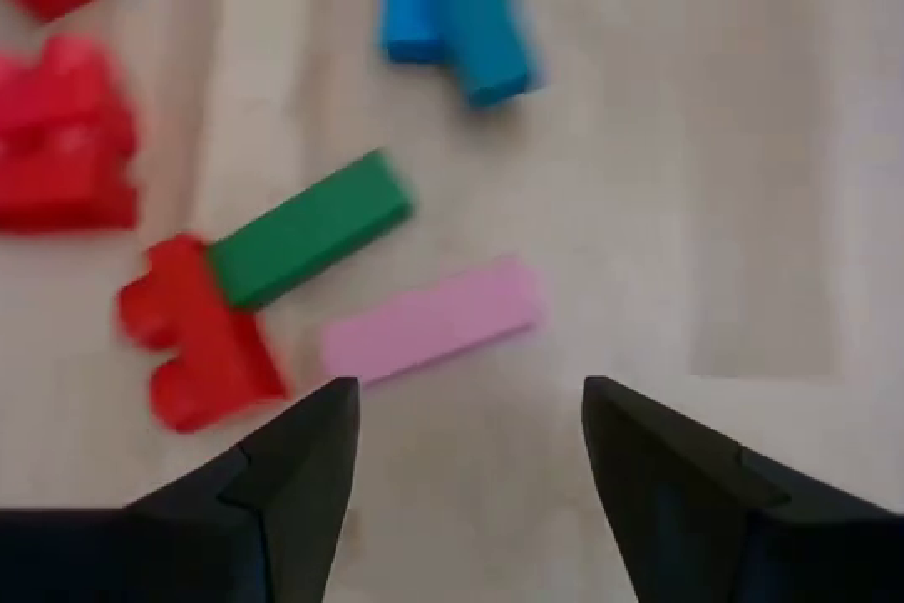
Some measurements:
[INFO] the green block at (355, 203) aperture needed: 0.027m.
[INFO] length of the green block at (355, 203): 0.070m.
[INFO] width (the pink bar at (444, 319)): 0.025m.
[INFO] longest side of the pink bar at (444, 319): 0.080m.
